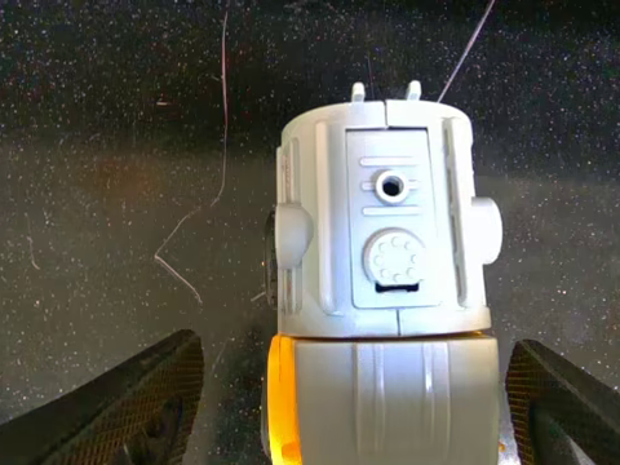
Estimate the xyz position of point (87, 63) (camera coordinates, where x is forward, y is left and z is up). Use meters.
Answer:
(0.169, 0.088, 0.067)

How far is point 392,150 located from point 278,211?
0.03 m

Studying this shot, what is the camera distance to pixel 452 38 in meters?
0.17

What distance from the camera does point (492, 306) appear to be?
5.80 inches

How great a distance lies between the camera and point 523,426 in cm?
8.3

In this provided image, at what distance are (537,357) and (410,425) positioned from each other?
2.9 centimetres

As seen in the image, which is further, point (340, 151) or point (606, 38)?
point (606, 38)

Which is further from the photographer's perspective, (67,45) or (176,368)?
(67,45)

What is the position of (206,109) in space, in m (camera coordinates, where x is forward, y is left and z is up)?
(0.165, 0.040, 0.048)

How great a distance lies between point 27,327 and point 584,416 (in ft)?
0.54

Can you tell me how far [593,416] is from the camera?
6.2 centimetres

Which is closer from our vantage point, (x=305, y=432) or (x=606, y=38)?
(x=305, y=432)

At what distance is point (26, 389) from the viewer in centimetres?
14.5

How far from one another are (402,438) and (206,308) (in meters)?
0.09

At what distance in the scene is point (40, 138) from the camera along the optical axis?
0.16 meters

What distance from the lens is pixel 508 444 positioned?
137 mm

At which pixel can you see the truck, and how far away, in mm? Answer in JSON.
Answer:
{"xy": [382, 246], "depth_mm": 81}

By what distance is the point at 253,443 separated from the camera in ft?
0.46
